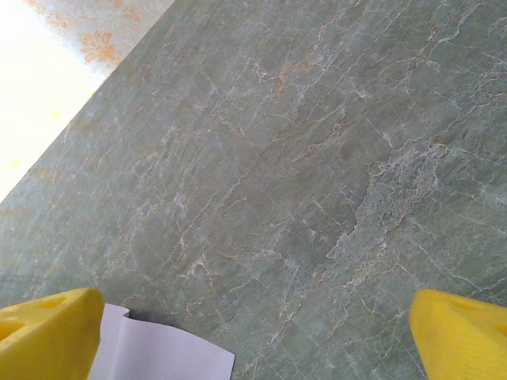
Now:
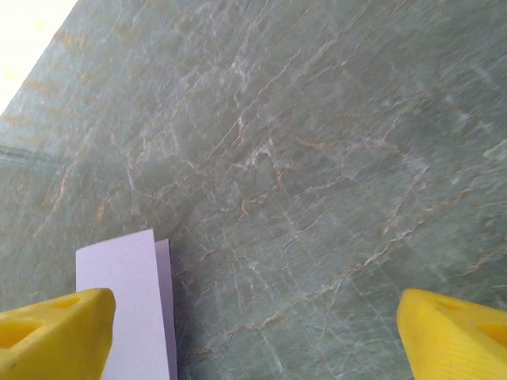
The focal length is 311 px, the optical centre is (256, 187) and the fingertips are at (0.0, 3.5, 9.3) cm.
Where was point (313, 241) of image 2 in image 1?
[237, 329]
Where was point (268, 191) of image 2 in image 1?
[204, 294]
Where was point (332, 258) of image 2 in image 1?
[250, 341]
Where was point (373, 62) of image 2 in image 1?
[262, 198]
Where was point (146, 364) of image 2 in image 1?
out of view
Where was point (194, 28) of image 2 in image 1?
[146, 170]
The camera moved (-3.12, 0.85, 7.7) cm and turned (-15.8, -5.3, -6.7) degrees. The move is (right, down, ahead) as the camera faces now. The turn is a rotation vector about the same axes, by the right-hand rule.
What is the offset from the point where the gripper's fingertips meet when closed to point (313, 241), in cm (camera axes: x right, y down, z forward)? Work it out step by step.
Match in image 1: (237, 329)
Lens distortion: small
Without the rotation = (237, 329) rotated by (15.8, 5.3, 6.7) degrees = (256, 233)
Disparity in x = 256 - 313 = -57 px
Pixels from centre = 256 - 256 = 0 px
Depth = (focal length * move right - pixels from centre * move ahead) / disparity = (311 * (-3.12) - 0 * 7.7) / (-57) = (-970.32 - 0) / (-57) = -970.32 / (-57) = 17.0 cm
Right of the camera = (x - centre x) * depth / focal length = (313 - 256) * 17.0 / 311 = 3.1 cm
Down from the camera = (y - centre y) * depth / focal length = (241 - 187) * 17.0 / 311 = 3.0 cm
From the fingertips = (right, down, depth) - fingertips = (3.1, 3.0, 17.0) - (0.0, 3.5, 9.3) = (3.1, -0.5, 7.7) cm
Between the fingers? no
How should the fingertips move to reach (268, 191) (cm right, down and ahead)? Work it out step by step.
Match in image 1: (204, 294)
Lens distortion: small
Without the rotation = (204, 294) rotated by (15.8, 5.3, 6.7) degrees = (229, 199)
Disparity in x = 229 - 268 = -39 px
Pixels from centre = 229 - 256 = -27 px
Depth = (focal length * move right - pixels from centre * move ahead) / disparity = (311 * (-3.12) - (-27) * 7.7) / (-39) = (-970.32 - (-207.9)) / (-39) = -762.42 / (-39) = 19.5 cm
Right of the camera = (x - centre x) * depth / focal length = (268 - 256) * 19.5 / 311 = 0.8 cm
Down from the camera = (y - centre y) * depth / focal length = (191 - 187) * 19.5 / 311 = 0.3 cm
From the fingertips = (right, down, depth) - fingertips = (0.8, 0.3, 19.5) - (0.0, 3.5, 9.3) = (0.8, -3.2, 10.2) cm
Between the fingers? no
